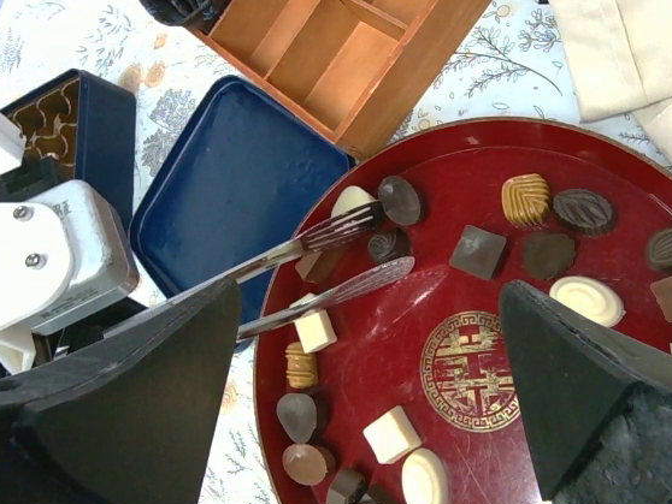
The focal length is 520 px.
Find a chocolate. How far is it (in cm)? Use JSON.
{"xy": [585, 212], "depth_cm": 28.6}
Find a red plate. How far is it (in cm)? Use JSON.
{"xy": [411, 353], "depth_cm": 33.2}
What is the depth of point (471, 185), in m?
0.335
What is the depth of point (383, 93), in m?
0.343
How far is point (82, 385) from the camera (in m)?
0.074
